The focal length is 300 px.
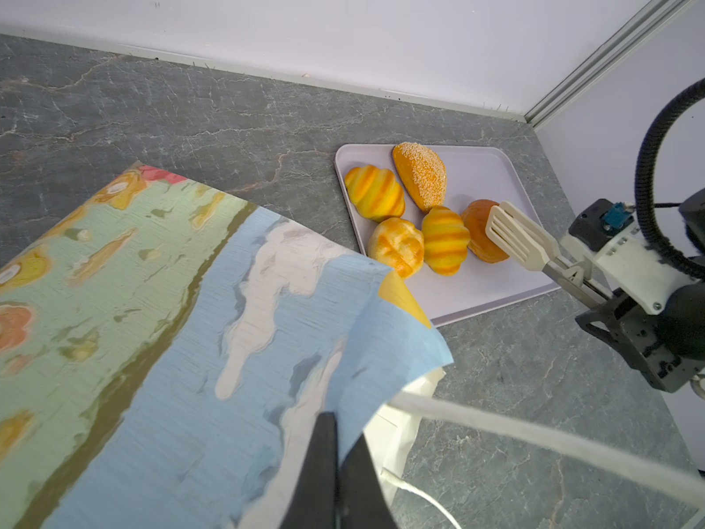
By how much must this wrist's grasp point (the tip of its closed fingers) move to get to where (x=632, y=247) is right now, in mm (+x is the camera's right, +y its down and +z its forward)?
(246, -64, 178)

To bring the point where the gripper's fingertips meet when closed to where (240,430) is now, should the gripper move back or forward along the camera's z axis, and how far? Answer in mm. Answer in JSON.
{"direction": "forward", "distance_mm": 37}

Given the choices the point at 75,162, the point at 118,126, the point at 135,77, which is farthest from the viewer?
the point at 135,77

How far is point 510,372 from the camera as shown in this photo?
0.437 metres

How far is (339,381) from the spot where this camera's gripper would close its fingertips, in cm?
1.6

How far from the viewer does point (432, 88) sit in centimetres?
59.3

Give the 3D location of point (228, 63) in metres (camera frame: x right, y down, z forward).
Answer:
(-0.184, -0.276, 0.422)

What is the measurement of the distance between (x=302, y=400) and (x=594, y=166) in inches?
30.54

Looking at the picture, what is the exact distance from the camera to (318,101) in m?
0.466

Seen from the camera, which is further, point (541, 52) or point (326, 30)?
point (541, 52)

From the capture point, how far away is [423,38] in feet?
1.633

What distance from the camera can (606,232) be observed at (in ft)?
0.921

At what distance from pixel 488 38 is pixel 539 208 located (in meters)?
0.307

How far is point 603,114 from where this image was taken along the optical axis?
0.642 m

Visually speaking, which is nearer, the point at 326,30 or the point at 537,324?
the point at 326,30

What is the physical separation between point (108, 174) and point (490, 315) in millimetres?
519

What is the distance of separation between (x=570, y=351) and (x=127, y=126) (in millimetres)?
694

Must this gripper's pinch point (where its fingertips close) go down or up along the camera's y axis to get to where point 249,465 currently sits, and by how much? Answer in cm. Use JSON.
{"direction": "down", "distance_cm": 2.8}

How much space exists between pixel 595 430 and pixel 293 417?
21.09 inches

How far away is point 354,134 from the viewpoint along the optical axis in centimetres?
47.4

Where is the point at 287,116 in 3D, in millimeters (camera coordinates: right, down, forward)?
(-98, -204, 430)

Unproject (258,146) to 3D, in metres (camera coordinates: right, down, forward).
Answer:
(-0.127, -0.149, 0.392)

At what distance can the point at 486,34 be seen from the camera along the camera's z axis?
52.7 cm

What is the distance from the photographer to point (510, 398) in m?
0.421

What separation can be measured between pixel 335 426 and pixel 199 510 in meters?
0.079

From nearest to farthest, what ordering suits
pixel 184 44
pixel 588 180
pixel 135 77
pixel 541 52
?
pixel 135 77 → pixel 184 44 → pixel 541 52 → pixel 588 180

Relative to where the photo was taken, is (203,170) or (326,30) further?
(326,30)
